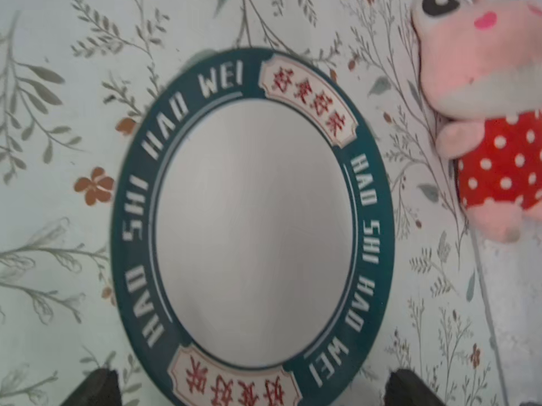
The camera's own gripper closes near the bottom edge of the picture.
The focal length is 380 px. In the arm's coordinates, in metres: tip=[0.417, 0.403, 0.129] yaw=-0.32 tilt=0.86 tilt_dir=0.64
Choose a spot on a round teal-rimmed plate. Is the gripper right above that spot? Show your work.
Round teal-rimmed plate: at (253, 239)
Going straight down, the gripper lands at: (150, 340)
Error right in the picture ≈ 0.063 m
Error up in the picture ≈ 0.041 m
Picture right, in the arm's axes = (cos(yaw), sin(yaw)) = (cos(-0.32), sin(-0.32)) = (0.949, -0.315)
Picture up, in the arm's axes = (-sin(yaw), cos(yaw)) = (0.315, 0.949)
Move = error right × picture right + error up × picture up = 0.063 × (0.949, -0.315) + 0.041 × (0.315, 0.949) = (0.073, 0.019) m
New position = tip + move = (0.417, 0.403) + (0.073, 0.019) = (0.490, 0.422) m
Distance to move = √(0.073² + 0.019²) = 0.075 m
Lined up (within 0.02 m)? 0.075 ≥ 0.02, so no
